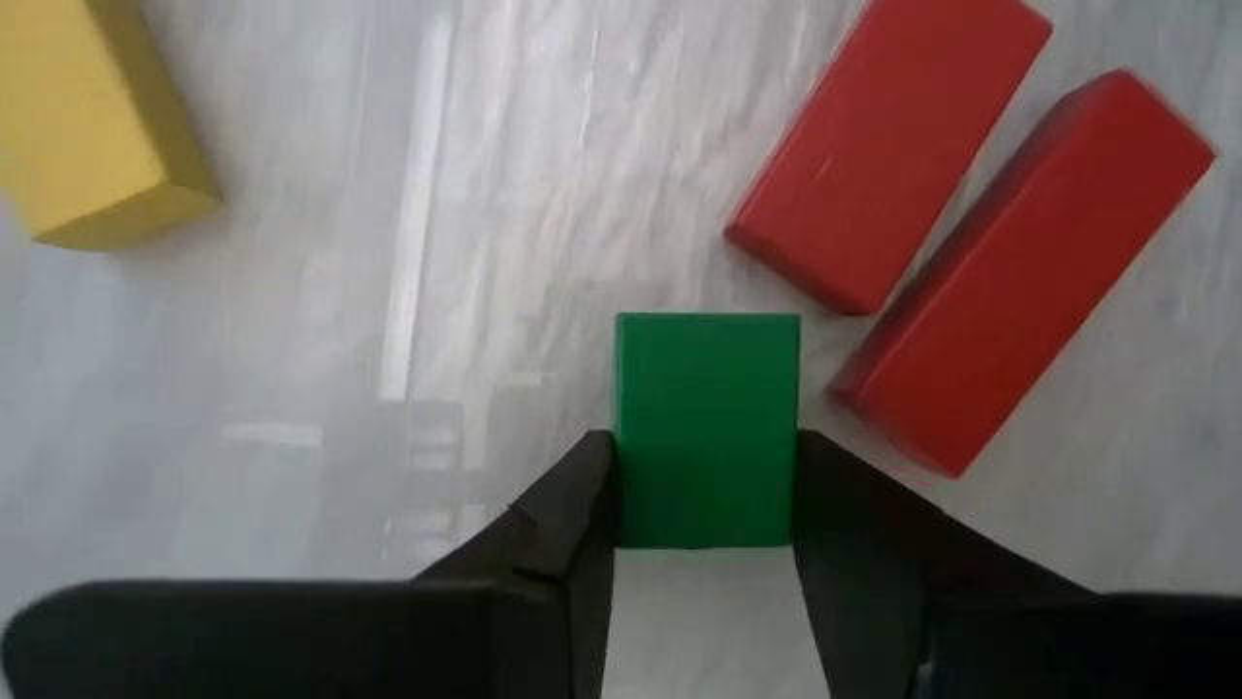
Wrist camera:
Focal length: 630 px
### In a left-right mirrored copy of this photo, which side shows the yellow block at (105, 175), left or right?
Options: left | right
right

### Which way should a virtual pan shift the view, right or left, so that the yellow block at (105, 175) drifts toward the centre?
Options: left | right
left

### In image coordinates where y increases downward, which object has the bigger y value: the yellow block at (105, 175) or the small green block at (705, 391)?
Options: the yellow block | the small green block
the small green block

